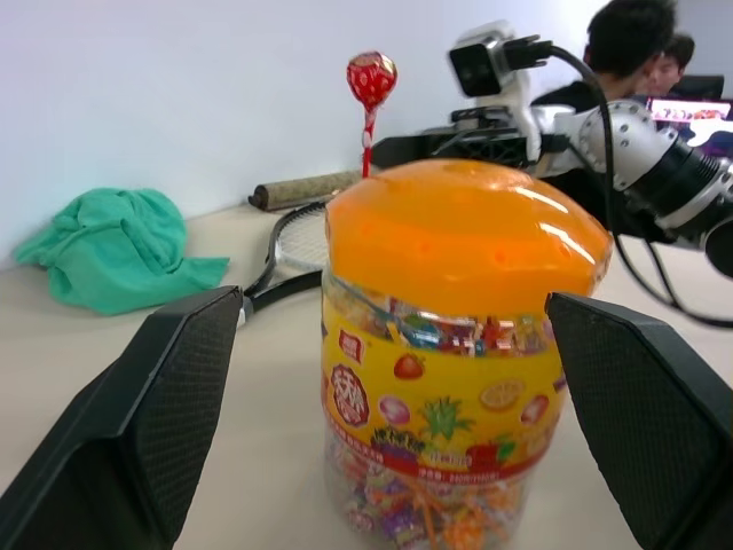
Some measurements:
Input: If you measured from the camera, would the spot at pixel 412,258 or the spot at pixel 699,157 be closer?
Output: The spot at pixel 412,258.
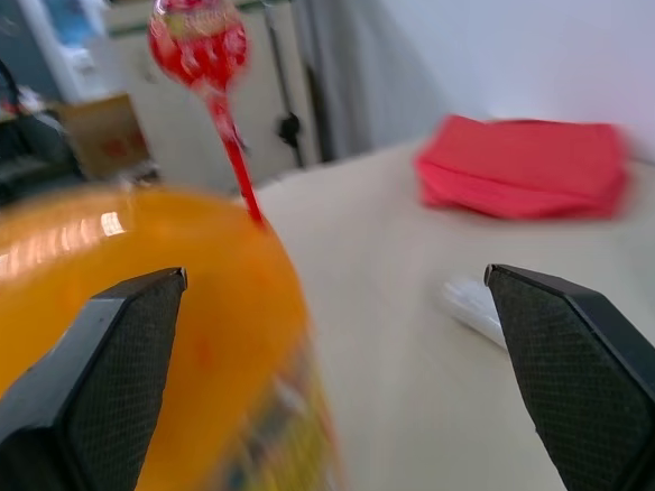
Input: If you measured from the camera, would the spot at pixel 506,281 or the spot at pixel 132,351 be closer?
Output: The spot at pixel 132,351.
